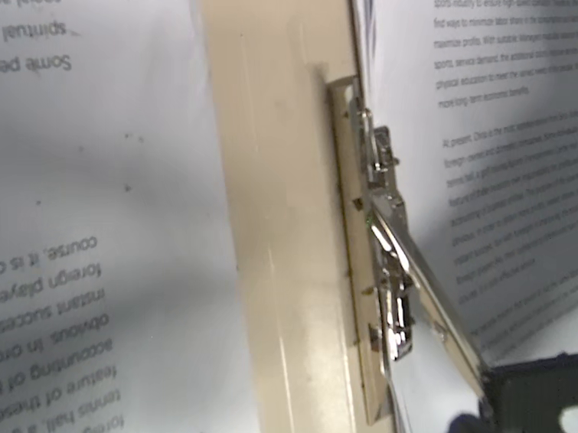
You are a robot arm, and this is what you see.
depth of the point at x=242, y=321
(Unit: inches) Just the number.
5.3
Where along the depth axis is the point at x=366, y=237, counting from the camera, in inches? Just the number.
6.4
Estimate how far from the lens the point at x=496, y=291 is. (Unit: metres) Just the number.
0.215
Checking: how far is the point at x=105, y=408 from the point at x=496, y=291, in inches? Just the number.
6.1
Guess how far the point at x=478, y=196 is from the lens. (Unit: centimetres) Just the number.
20.4
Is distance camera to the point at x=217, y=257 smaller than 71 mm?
no
